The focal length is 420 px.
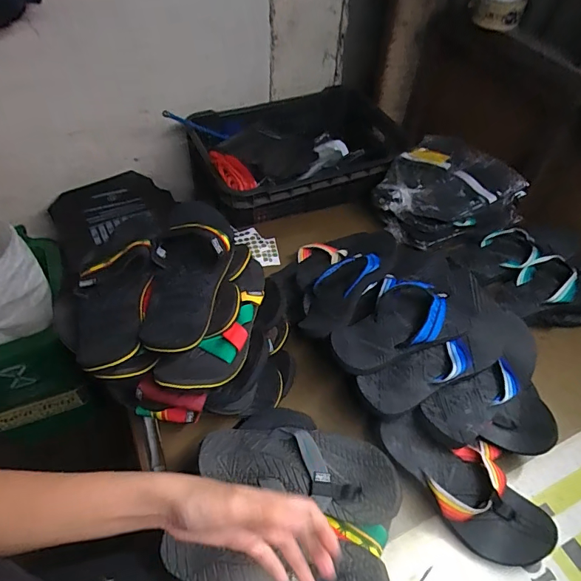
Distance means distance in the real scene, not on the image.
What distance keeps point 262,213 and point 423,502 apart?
0.699 meters

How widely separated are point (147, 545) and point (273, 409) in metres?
0.242

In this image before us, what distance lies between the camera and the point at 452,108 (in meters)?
1.220

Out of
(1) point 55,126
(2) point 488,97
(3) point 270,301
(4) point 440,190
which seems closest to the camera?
(3) point 270,301

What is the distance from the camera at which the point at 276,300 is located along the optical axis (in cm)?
65.0

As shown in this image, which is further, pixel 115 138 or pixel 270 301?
pixel 115 138

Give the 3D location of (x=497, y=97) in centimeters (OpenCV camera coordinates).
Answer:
(55.9, -52.2, 116.3)

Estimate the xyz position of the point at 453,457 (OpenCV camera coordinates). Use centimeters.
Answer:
(23.4, 24.1, 60.6)

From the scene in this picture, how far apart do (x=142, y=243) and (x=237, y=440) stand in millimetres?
309

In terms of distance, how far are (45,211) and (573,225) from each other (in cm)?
134.5

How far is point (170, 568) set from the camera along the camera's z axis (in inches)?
18.92

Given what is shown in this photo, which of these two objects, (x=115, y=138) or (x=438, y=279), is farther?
(x=115, y=138)

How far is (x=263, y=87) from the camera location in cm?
121.0

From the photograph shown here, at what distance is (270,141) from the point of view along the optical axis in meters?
1.199

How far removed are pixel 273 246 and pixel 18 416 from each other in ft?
2.976

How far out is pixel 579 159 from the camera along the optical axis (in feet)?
2.716

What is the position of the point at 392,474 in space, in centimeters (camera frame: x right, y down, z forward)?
(12.6, 22.9, 52.3)

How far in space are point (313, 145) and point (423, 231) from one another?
465mm

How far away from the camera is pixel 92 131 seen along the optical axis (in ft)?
3.757

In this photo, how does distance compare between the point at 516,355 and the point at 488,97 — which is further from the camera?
the point at 488,97

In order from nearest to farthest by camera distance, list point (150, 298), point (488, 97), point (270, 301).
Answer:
point (150, 298) → point (270, 301) → point (488, 97)

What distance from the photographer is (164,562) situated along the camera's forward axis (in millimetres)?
482

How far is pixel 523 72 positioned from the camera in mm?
1091
